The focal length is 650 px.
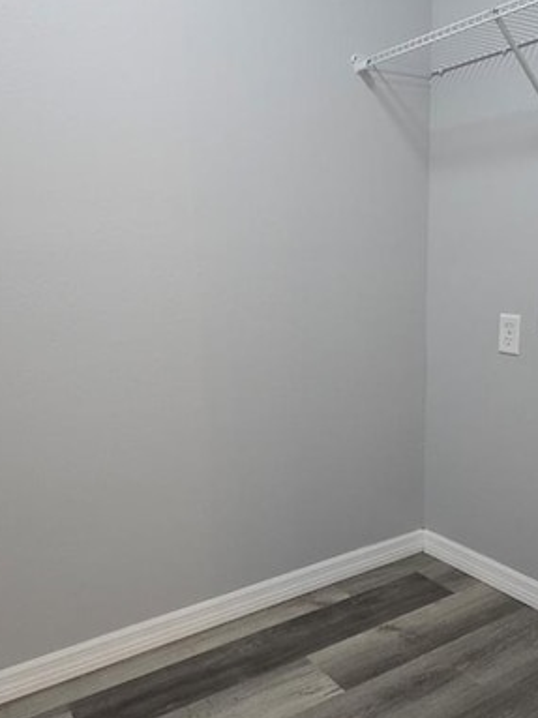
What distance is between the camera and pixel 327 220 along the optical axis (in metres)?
2.08

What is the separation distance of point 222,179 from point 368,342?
0.74 m

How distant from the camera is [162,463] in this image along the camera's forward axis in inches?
74.1

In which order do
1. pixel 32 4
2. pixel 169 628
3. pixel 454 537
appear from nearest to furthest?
pixel 32 4
pixel 169 628
pixel 454 537

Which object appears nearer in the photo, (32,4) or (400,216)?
(32,4)

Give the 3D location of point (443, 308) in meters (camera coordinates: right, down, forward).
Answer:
(0.61, -0.17, 2.28)

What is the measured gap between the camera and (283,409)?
2.08m

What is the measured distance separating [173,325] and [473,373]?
103 cm

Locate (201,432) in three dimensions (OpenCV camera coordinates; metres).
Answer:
(-0.20, 0.22, 1.94)

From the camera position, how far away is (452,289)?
2242 millimetres

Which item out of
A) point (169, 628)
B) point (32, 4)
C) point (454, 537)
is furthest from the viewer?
point (454, 537)

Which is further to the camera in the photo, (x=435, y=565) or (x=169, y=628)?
(x=435, y=565)

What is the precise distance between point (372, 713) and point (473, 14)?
2.05 meters

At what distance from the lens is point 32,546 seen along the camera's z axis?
1.72 metres

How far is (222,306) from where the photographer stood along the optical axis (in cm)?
192

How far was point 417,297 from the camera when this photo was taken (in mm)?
2318

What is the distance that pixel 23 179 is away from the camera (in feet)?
5.27

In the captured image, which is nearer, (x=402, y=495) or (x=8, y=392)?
(x=8, y=392)

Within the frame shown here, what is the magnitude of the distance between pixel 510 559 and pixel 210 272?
53.2 inches

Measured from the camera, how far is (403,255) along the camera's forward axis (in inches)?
89.1

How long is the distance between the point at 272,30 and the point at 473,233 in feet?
2.87

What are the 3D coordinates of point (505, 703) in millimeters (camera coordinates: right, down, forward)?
(602, 882, 1623)

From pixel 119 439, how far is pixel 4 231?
24.1 inches
